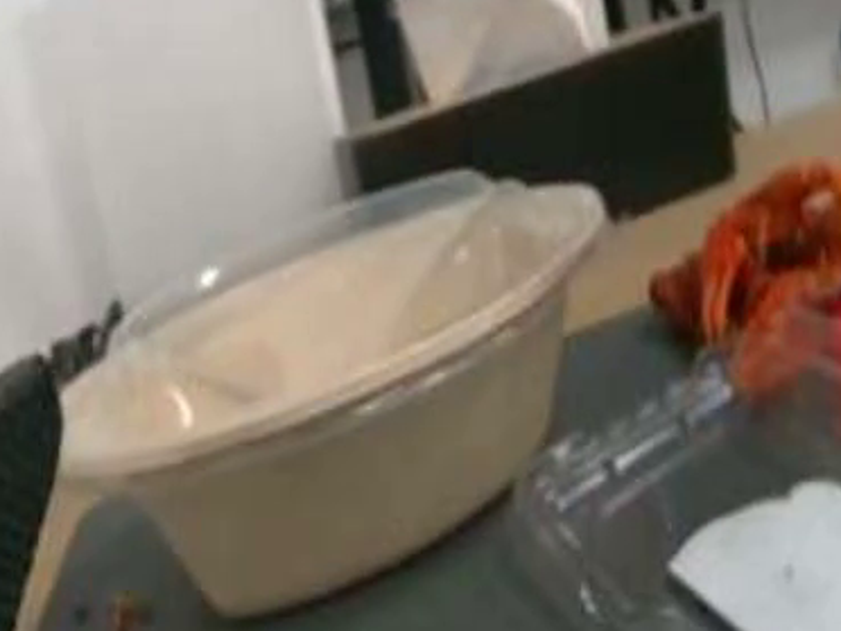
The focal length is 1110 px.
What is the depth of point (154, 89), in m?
0.660
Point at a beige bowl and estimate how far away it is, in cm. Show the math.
Pixel: (353, 403)
Edge pixels: (140, 508), (578, 273)
Span in pixels = sqrt((578 - 140)^2 + (508 - 273)^2) = 497 px
Physical span: about 15.0 cm
Depth = focal length * physical span / span in pixels = 1110 * 15.0 / 497 = 33.5 cm
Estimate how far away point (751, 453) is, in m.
0.350
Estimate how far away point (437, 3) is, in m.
0.632
